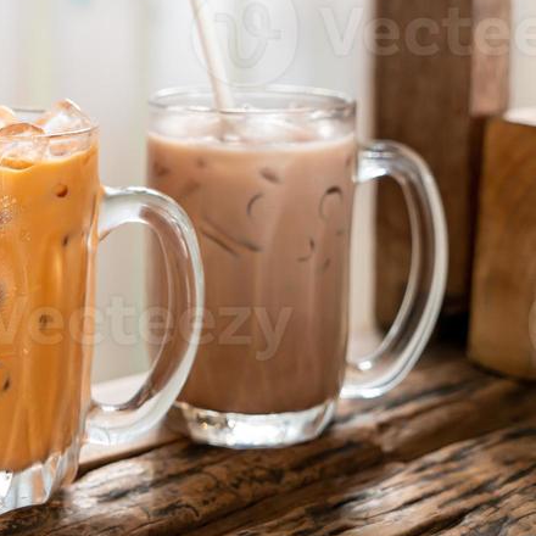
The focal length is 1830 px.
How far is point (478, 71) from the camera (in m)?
0.810
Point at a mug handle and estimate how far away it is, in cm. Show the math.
Position in the image: (176, 319)
Endpoints: (141, 434), (161, 193)
Size in the image = √((161 − 141)² + (434 − 193)²) = 242 px
True size ≈ 8.9 cm
Depth = focal length × true size ÷ size in the image = 1830 × 8.9 ÷ 242 = 67.3 cm
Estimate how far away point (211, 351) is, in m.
0.702
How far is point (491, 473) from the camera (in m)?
0.687
